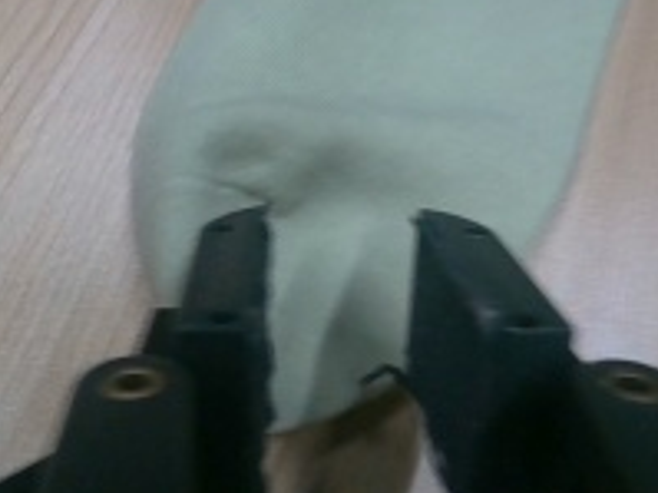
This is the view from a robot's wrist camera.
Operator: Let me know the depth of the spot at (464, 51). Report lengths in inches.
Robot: 5.6 in.
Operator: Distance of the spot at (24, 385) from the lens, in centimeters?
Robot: 10.9 cm.
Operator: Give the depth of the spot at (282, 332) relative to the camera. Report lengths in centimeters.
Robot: 10.9 cm.
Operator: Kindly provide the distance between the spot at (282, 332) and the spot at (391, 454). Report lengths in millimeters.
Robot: 25 mm.
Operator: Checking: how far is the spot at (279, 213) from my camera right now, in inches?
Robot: 4.7 in.
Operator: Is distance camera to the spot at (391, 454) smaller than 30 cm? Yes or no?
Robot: Yes.
